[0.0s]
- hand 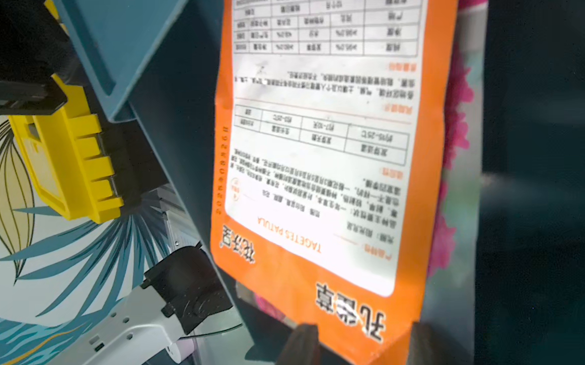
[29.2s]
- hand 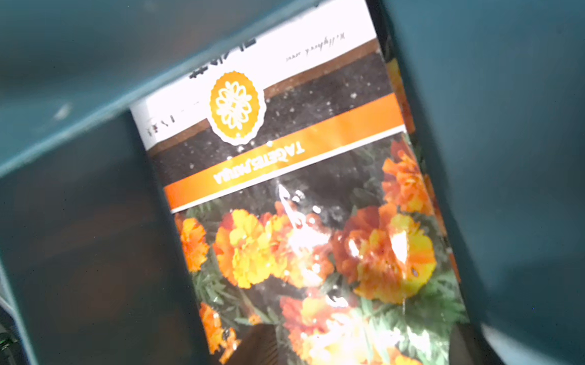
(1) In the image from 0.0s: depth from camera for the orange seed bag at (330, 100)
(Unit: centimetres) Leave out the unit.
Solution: 10.3
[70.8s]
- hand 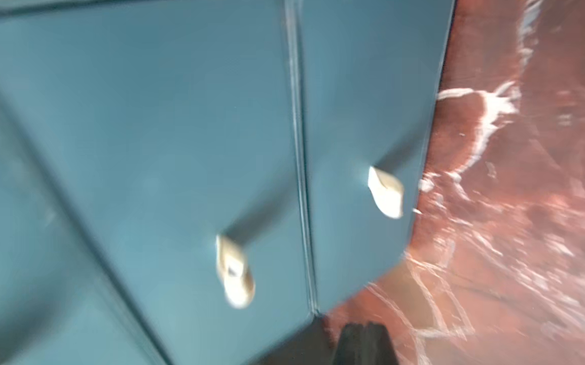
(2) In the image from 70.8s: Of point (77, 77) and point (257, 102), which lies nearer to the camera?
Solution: point (77, 77)
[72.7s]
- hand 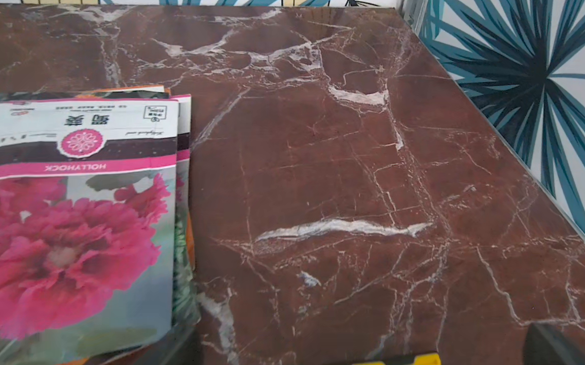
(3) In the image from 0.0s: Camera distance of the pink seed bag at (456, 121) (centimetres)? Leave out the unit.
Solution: 7.6
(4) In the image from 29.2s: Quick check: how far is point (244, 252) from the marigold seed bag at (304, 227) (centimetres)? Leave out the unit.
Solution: 3.0
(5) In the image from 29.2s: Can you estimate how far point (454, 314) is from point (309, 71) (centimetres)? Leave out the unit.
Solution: 8.6
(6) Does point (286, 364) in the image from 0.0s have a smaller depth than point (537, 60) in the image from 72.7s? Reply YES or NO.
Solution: YES
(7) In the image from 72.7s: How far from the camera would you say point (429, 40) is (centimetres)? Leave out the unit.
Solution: 50.0
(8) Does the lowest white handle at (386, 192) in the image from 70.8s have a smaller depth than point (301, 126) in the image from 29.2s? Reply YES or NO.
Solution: NO
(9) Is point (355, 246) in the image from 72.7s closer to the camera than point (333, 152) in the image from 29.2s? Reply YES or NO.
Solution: NO
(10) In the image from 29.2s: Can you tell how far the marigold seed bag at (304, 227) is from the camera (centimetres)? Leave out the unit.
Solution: 12.5
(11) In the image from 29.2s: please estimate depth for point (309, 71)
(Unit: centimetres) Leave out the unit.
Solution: 11.2
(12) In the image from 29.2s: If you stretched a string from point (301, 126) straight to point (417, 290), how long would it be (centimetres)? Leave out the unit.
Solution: 6.4
